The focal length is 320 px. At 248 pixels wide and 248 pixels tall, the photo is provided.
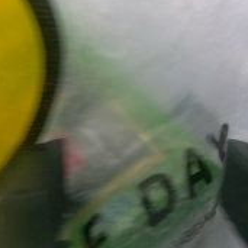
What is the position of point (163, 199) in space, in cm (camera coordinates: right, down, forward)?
(1.3, 2.6, 10.6)

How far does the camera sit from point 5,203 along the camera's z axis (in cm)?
7.7

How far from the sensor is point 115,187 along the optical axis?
10.7 cm

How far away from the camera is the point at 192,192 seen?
0.112m

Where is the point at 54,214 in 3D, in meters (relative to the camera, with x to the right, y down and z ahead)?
(-0.020, 0.026, 0.089)

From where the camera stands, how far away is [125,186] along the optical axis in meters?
0.107

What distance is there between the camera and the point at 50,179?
0.289 ft

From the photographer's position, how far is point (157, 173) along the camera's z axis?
0.111 m

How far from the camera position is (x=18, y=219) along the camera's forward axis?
76 millimetres

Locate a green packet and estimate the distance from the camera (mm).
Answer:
[129, 215], 101 mm

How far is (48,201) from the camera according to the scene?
85 mm
